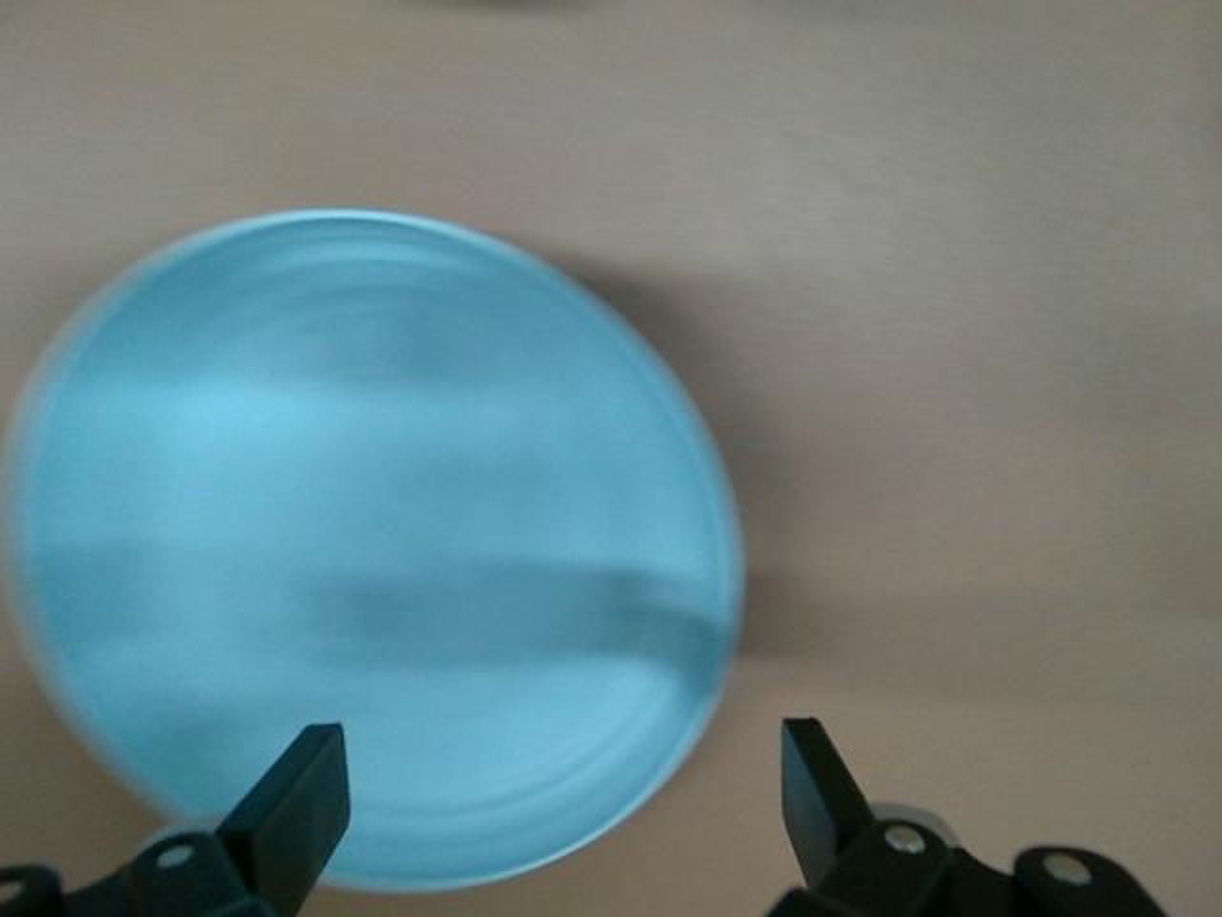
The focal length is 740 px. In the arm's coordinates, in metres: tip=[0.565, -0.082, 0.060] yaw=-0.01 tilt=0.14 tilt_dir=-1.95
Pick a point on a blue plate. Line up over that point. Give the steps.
Blue plate: at (350, 469)
Spot straight below the gripper: (588, 609)
Gap right in the picture: about -0.069 m
Gap up in the picture: about 0.044 m
Picture right, in the arm's axes = (cos(yaw), sin(yaw)) = (cos(-0.01), sin(-0.01)) = (1.000, -0.010)
Picture up, in the arm's axes = (-sin(yaw), cos(yaw)) = (0.010, 1.000)
Move = gap right * picture right + gap up * picture up = -0.069 * (1.000, -0.010) + 0.044 * (0.010, 1.000) = (-0.069, 0.045) m
New position = tip + move = (0.565, -0.082) + (-0.069, 0.045) = (0.496, -0.037) m
Length of the move = sqrt((-0.069)^2 + 0.045^2) = 0.082 m
Lined up already (within 0.02 m)? 0.082 >= 0.02, so no
